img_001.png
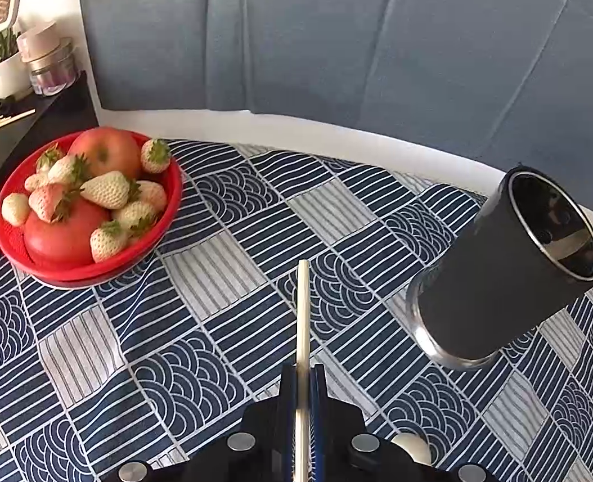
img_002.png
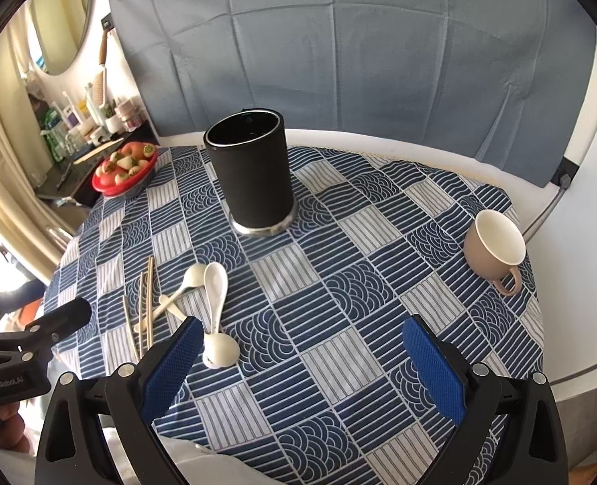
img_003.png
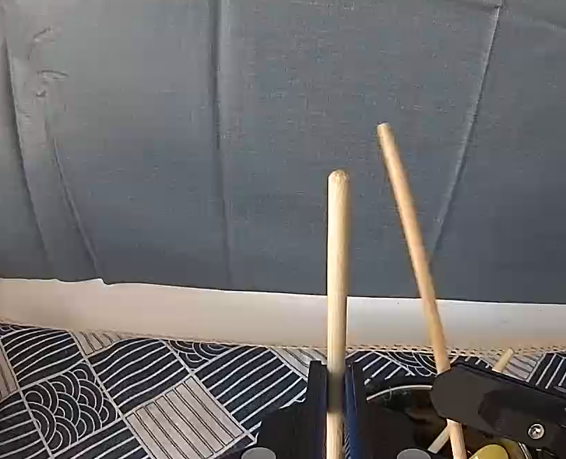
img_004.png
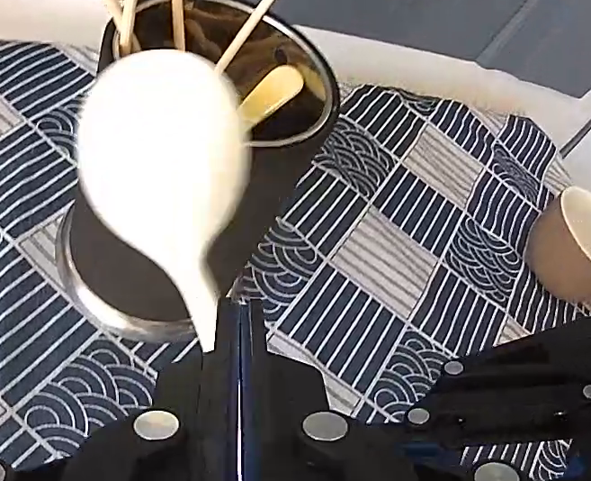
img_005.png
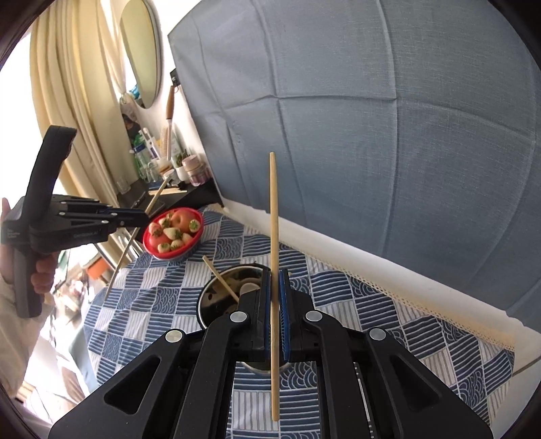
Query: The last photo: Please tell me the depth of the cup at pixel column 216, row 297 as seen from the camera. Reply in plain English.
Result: Approximately 9.7 inches.
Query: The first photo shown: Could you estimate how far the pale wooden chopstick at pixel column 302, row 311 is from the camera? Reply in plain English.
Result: It's roughly 5.2 inches from the lens.
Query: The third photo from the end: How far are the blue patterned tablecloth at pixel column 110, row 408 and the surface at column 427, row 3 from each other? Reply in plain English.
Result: That's roughly 16.0 inches.
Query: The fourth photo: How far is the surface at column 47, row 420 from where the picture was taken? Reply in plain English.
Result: Its depth is about 10.3 inches.
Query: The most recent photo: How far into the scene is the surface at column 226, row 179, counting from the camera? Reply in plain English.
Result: Looks like 25.5 inches.
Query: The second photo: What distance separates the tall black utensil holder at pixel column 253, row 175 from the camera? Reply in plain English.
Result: Depth: 11.6 inches.
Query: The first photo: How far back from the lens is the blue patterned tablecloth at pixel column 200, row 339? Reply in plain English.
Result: 10.8 inches, roughly.
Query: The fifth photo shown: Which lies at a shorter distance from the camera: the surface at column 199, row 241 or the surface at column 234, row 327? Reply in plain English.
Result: Looks like the surface at column 234, row 327.
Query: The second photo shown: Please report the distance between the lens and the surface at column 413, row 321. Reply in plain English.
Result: The depth is 3.9 inches.
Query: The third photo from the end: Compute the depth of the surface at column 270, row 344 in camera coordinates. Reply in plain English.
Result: The surface at column 270, row 344 sits about 17.1 inches away.
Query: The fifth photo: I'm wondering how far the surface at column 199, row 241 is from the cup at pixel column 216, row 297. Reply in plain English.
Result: I get 12.8 inches.
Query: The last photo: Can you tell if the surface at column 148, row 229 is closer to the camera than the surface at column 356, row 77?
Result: no
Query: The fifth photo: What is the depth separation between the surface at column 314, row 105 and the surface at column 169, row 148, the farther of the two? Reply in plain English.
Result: That's about 10.9 inches.
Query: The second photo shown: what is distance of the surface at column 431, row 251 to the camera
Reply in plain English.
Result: About 13.3 inches from the camera.
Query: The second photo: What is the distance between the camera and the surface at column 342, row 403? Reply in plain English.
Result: It's roughly 9.2 inches from the lens.
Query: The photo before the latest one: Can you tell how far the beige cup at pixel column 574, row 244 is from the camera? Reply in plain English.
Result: I'd say 16.9 inches.
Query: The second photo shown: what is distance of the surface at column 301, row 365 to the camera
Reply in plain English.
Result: Close to 10.4 inches.
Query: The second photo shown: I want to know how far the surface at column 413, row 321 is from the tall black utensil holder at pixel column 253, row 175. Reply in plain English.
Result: It comes to 10.0 inches.
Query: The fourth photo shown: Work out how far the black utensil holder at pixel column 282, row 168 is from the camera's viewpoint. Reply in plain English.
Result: Around 8.7 inches.
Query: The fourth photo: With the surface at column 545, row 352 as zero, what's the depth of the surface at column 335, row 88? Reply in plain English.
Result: by 2.2 inches
